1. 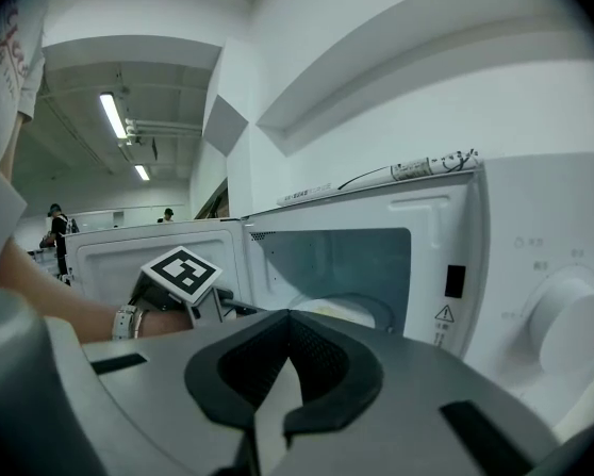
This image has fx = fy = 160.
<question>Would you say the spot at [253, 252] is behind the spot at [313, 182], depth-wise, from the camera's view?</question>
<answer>No.</answer>
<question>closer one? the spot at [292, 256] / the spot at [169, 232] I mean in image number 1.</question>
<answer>Looking at the spot at [292, 256] and the spot at [169, 232], what sits nearer the lens is the spot at [169, 232].</answer>
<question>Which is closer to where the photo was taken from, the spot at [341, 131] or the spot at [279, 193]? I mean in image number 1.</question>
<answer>Checking the spot at [341, 131] against the spot at [279, 193], the one with less depth is the spot at [341, 131].</answer>
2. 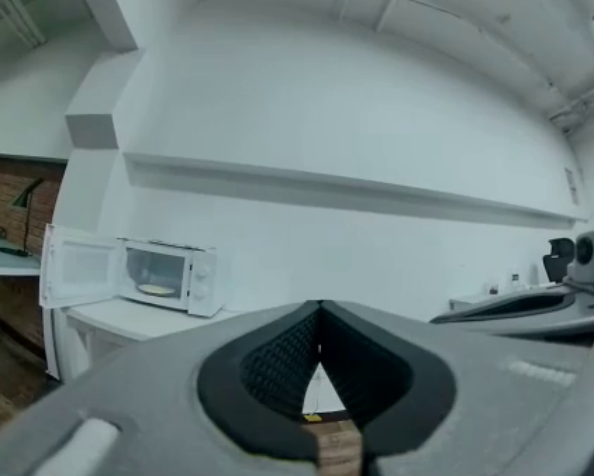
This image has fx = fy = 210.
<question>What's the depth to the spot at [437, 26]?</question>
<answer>The camera is separated from the spot at [437, 26] by 112.6 cm.</answer>
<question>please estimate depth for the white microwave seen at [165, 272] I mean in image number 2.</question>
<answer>Seen from the camera, the white microwave seen at [165, 272] lies at a depth of 107.1 cm.</answer>
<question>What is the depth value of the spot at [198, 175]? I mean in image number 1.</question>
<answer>The camera depth at the spot at [198, 175] is 266.2 cm.</answer>
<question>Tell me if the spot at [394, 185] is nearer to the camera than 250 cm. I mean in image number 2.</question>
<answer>Yes.</answer>
